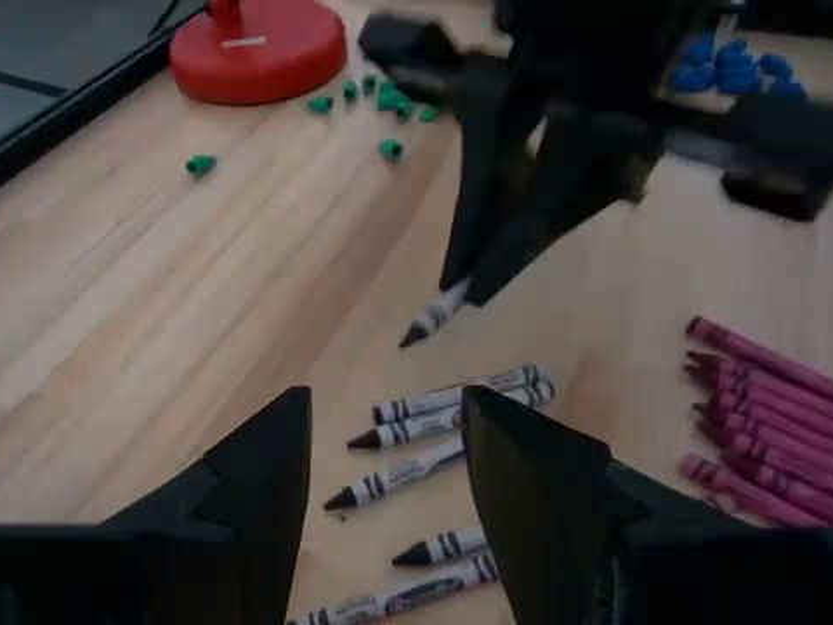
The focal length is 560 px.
To get my fingers lined up with the grey crayon at x=471, y=573, which way and how far do I move sideways? Use a full sentence.
Answer: The lateral move that lines the hand up with the grey crayon at x=471, y=573 is 0.035 meters to the right.
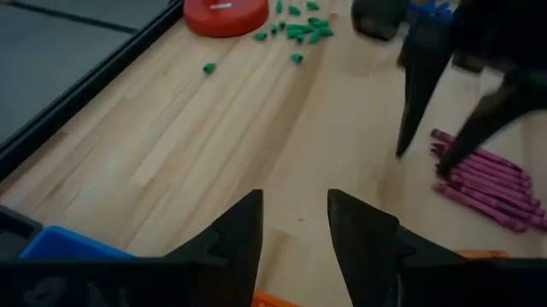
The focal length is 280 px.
To get my fingers lined up with the blue basket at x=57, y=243, which way and how far do I move sideways? Use a full sentence.
Answer: The lateral move that lines the hand up with the blue basket is 0.180 meters to the left.
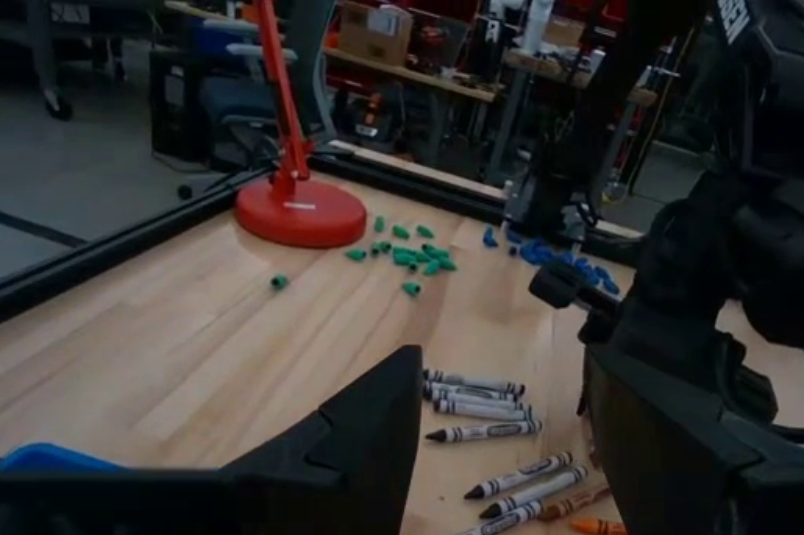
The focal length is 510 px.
To get my fingers lined up with the blue basket at x=38, y=457, which way and how far do I move sideways? Use a full sentence.
Answer: The lateral move that lines the hand up with the blue basket at x=38, y=457 is 0.188 meters to the left.
